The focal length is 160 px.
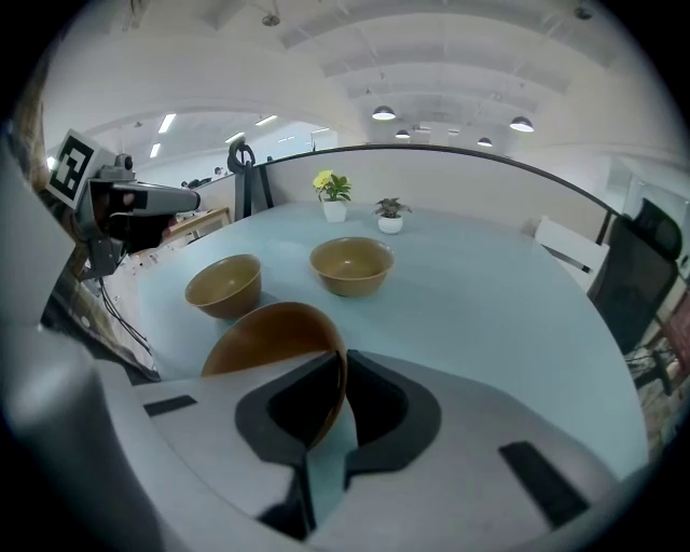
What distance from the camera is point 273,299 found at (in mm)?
224

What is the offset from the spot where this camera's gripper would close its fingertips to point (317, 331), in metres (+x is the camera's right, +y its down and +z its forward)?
(-0.016, -0.004, 0.020)

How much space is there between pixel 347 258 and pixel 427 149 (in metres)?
0.57

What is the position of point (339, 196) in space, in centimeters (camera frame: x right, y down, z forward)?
(-1.8, -22.0, 44.8)

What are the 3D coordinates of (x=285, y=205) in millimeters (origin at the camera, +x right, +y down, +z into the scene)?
(-319, -354, 798)

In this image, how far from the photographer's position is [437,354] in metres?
0.14

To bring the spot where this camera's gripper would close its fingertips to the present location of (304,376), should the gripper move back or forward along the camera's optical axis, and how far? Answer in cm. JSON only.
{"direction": "back", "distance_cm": 3.5}

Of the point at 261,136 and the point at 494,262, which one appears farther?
the point at 261,136

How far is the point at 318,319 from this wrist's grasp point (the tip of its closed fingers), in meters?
0.03

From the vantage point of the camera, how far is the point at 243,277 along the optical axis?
23.4 cm

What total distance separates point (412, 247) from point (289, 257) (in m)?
0.26

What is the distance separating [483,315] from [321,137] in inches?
225.36

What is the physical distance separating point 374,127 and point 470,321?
6.46 m

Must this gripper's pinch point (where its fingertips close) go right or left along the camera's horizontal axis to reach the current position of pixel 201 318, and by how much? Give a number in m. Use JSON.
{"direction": "left", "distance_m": 0.207}

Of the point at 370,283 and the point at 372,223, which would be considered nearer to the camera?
the point at 370,283

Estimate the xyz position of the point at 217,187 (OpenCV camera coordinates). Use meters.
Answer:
(-1.082, -0.719, 1.067)

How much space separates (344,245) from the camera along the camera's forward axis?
0.26 metres

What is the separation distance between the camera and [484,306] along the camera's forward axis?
186mm

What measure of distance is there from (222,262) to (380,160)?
65.8cm

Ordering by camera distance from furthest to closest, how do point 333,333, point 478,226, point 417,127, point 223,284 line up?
point 417,127
point 478,226
point 223,284
point 333,333

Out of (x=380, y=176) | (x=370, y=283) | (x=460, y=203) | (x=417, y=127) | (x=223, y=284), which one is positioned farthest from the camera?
(x=417, y=127)

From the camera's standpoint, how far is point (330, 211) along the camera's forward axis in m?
0.47

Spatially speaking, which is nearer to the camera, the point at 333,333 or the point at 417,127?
the point at 333,333

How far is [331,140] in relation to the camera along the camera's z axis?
4.11 m

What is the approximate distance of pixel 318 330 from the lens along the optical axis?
0.414ft

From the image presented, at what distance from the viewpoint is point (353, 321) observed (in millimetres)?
187

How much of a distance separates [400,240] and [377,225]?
114 millimetres
